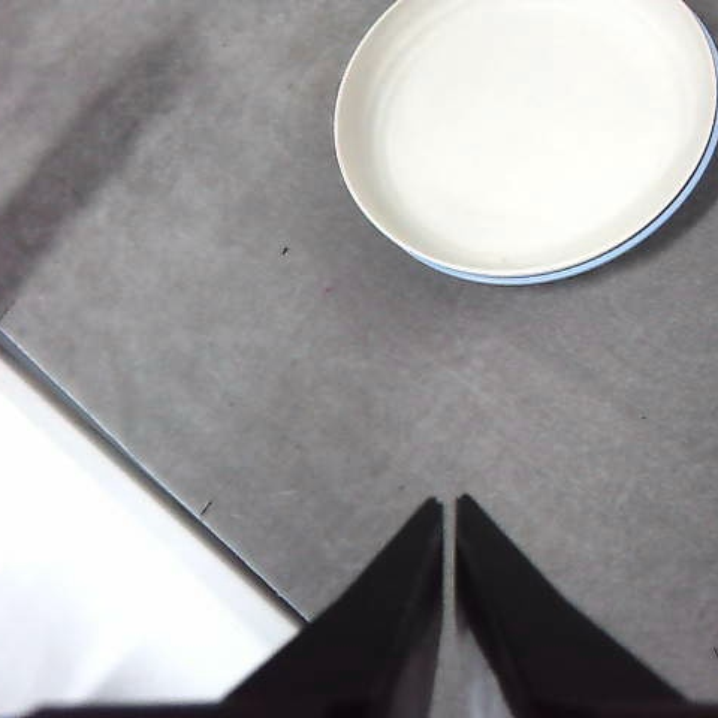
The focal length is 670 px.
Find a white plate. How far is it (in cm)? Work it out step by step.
Position in the image: (515, 135)
Edges: (335, 139), (709, 139)
Size in pixels = 709 - 335 = 374 px
True size ~ 20.0 cm
Distance from the camera = focal length * true size / size in pixels = 670 * 20.0 / 374 = 35.8 cm
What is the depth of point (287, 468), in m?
0.371
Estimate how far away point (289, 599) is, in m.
0.348
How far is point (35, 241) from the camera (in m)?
0.477
